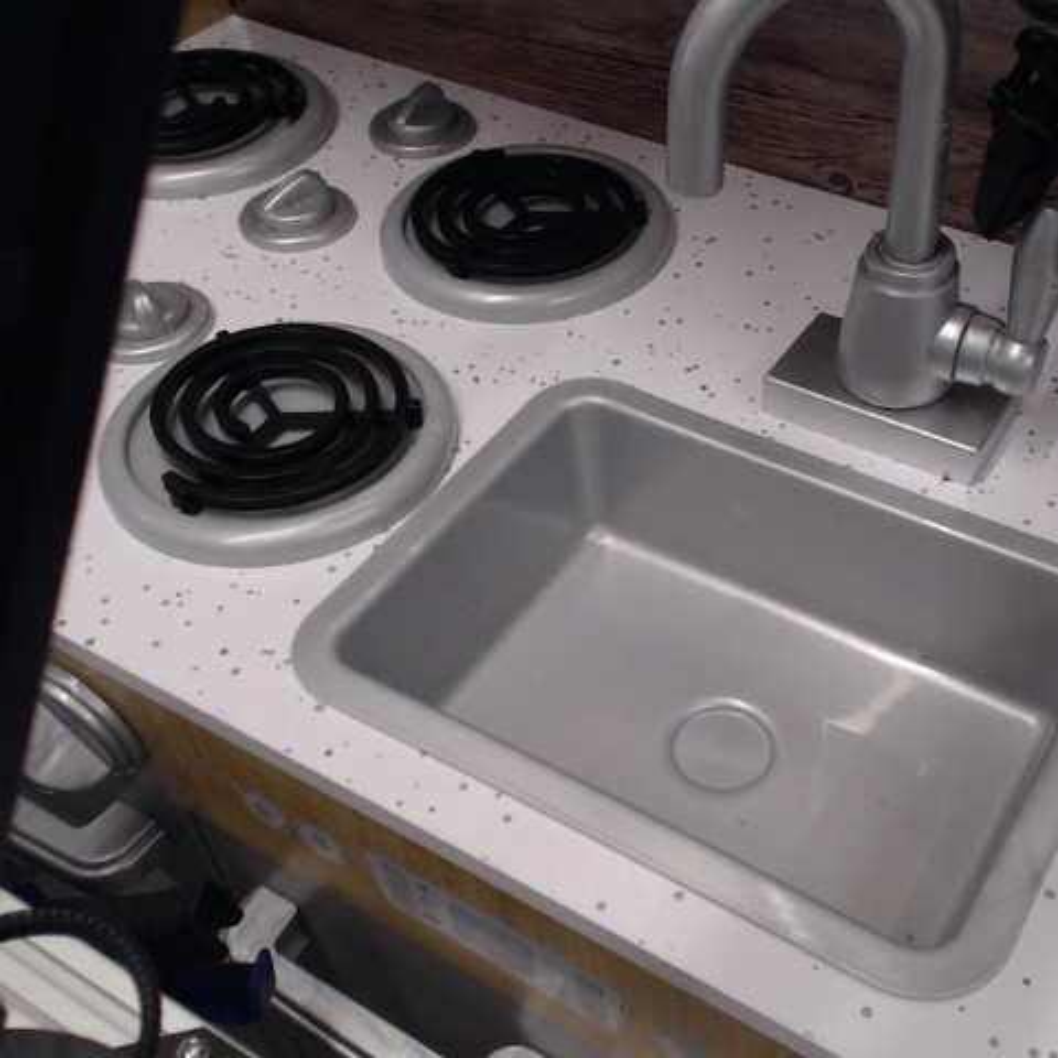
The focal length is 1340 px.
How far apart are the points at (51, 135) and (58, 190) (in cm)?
0.6
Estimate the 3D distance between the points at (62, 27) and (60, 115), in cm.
0.8
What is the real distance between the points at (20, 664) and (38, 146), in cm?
6.3
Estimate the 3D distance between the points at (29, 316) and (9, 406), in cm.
1.0
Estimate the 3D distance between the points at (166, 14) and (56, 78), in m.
0.012
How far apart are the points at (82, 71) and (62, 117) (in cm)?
0.5
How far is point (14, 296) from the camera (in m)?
0.134
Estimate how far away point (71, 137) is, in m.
0.130
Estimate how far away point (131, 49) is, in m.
0.130
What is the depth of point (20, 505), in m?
0.147
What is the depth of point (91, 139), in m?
0.131
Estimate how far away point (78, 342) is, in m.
0.142
